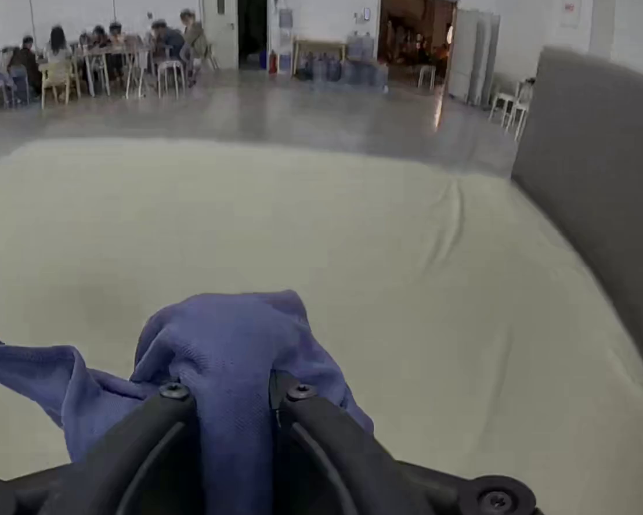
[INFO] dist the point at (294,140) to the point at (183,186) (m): 2.9
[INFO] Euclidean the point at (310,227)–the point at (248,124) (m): 3.5
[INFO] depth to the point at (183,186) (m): 0.8
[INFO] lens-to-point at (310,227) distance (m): 0.7
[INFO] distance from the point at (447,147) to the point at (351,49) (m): 3.4
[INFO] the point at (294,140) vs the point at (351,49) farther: point at (351,49)
